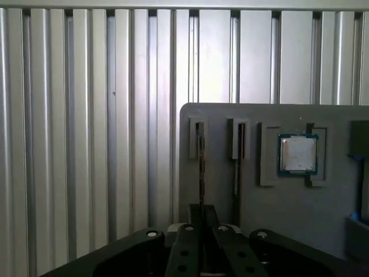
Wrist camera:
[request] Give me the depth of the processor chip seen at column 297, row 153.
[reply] 20.0 cm
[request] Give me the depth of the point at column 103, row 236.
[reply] 22.2 cm
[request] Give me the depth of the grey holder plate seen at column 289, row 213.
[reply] 21.5 cm
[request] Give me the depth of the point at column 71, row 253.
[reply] 22.3 cm
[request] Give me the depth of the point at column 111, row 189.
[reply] 22.1 cm
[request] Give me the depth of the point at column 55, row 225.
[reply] 22.1 cm
